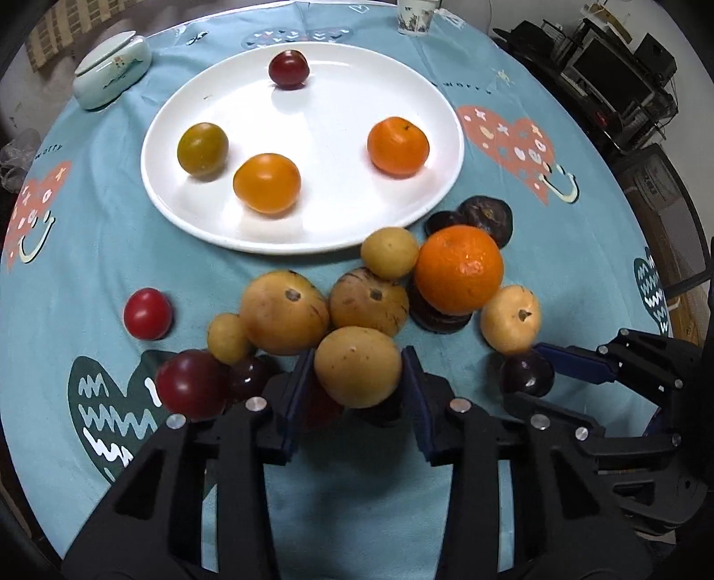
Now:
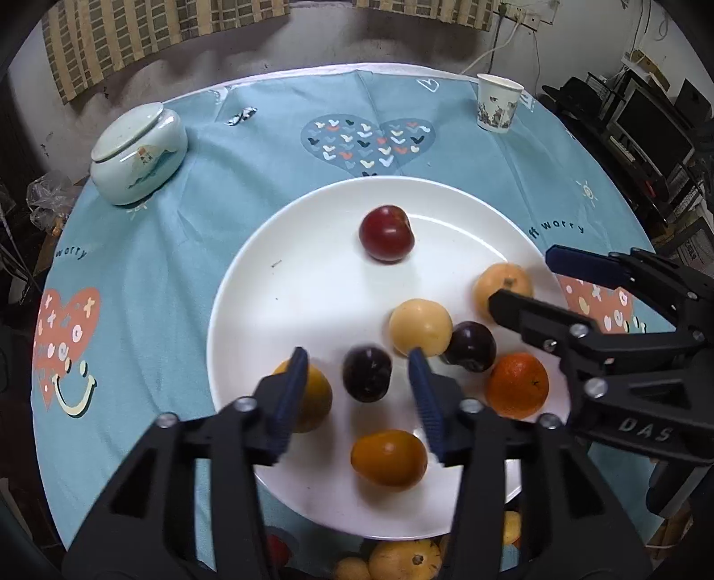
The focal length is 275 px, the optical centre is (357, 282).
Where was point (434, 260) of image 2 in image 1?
[330, 88]
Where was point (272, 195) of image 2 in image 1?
hidden
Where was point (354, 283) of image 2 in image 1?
[263, 101]
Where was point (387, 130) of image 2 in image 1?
[311, 33]
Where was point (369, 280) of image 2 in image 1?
[276, 99]
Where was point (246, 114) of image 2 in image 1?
[200, 36]
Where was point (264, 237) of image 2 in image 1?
[201, 79]
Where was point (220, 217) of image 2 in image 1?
[172, 90]
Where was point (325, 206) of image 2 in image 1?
[248, 62]
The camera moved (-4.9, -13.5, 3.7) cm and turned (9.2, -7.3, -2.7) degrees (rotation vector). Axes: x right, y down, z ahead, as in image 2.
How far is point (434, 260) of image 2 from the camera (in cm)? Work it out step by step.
In image 1: (330, 88)
Lens distortion: too large to triangulate
Depth by eye: about 21.0 cm
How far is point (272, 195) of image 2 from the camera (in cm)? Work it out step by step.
In image 1: hidden, so can't triangulate
Depth by eye: about 24.1 cm
